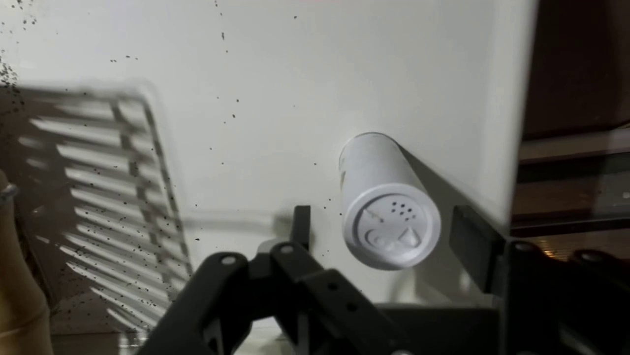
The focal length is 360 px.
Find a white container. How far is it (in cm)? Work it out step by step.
Pixel: (392, 223)
Edges: (342, 228), (419, 179)
Apparent size = sqrt((419 - 342)**2 + (228 - 179)**2) = 91 px
Actual size ~ 3.9 cm
Distance = focal length * actual size / apparent size = 360 * 3.9 / 91 = 15.4 cm
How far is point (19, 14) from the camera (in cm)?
21.3
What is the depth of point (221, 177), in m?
0.246
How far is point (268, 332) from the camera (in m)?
0.293
